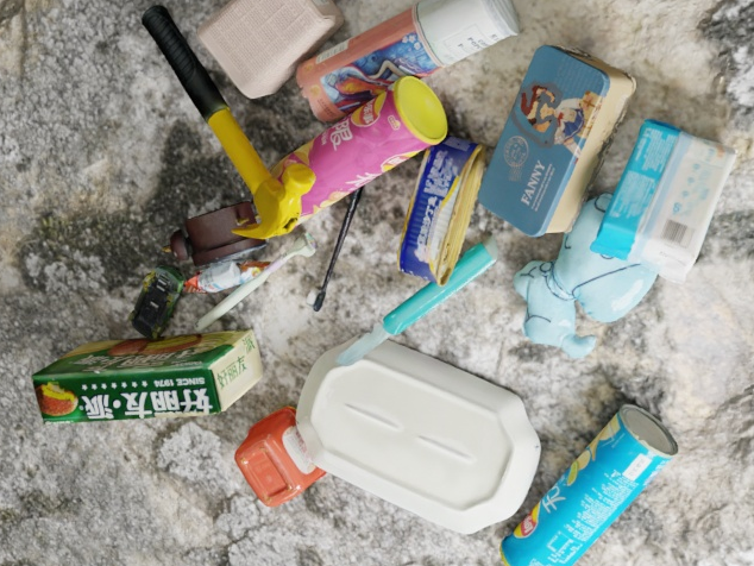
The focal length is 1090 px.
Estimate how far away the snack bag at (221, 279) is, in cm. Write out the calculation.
Endpoints: (184, 285), (266, 267)
Real size ≈ 9.3 cm
Apparent size = √((266 − 184)² + (285 − 267)²) = 84 px
Depth = focal length × real size ÷ apparent size = 1090 × 9.3 ÷ 84 = 120.7 cm
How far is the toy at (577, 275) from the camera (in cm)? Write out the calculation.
Endpoints: (608, 193), (573, 358)
Real size ≈ 16.4 cm
Apparent size = √((608 − 573)² + (358 − 193)²) = 169 px
Depth = focal length × real size ÷ apparent size = 1090 × 16.4 ÷ 169 = 105.8 cm
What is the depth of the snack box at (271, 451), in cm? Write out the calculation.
Endpoints: (257, 421), (300, 493)
Real size ≈ 9.4 cm
Apparent size = √((300 − 257)² + (493 − 421)²) = 84 px
Depth = focal length × real size ÷ apparent size = 1090 × 9.4 ÷ 84 = 122.0 cm
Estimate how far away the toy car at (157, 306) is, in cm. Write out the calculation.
Endpoints: (171, 265), (143, 337)
Real size ≈ 8.8 cm
Apparent size = √((171 − 143)² + (337 − 265)²) = 77 px
Depth = focal length × real size ÷ apparent size = 1090 × 8.8 ÷ 77 = 124.6 cm
